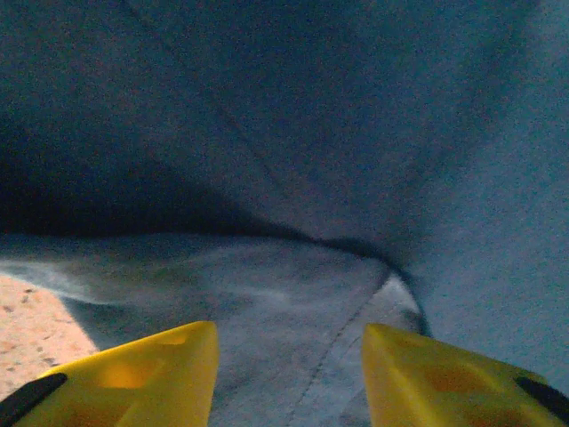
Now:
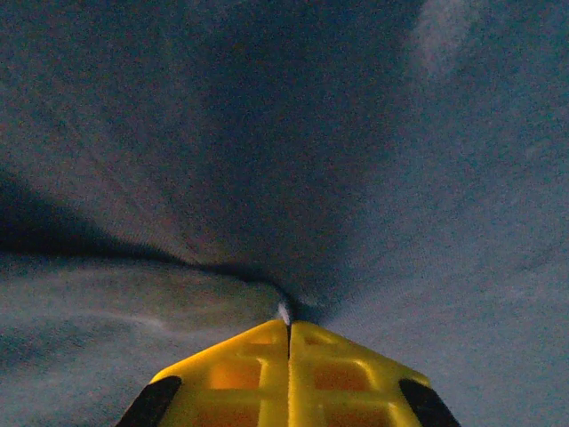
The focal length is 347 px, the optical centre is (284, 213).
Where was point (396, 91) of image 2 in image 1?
[514, 77]
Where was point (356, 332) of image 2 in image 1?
[450, 301]
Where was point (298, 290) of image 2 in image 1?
[403, 262]
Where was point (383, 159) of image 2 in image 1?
[494, 138]
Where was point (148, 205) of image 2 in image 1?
[286, 188]
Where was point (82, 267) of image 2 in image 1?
[225, 245]
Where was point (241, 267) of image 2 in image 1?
[357, 242]
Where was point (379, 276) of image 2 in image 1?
[477, 247]
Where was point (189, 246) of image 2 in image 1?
[316, 224]
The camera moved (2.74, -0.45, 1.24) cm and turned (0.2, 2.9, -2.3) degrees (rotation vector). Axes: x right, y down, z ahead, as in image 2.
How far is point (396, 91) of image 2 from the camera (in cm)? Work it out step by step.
Same point in image 1: (514, 77)
Lens distortion: small
Corrected for the turn = (514, 77) rotated by (-0.2, -2.9, 2.3) degrees = (494, 91)
Parallax in x = 494 − 396 = 98 px
Pixels from centre = 494 − 284 = 210 px
Depth = (focal length × move right − pixels from centre × move ahead) ÷ parallax = (347 × 2.74 − 210 × 1.24) ÷ 98 = (950.78 − 260.4) ÷ 98 = 690.38 ÷ 98 = 7.0 cm
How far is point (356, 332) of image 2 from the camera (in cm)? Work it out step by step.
Same point in image 1: (450, 301)
Lens distortion: small
Corrected for the turn = (450, 301) rotated by (-0.2, -2.9, 2.3) degrees = (425, 306)
Parallax in x = 425 − 356 = 69 px
Pixels from centre = 425 − 284 = 141 px
Depth = (focal length × move right − pixels from centre × move ahead) ÷ parallax = (347 × 2.74 − 141 × 1.24) ÷ 69 = (950.78 − 174.84) ÷ 69 = 775.94 ÷ 69 = 11.2 cm
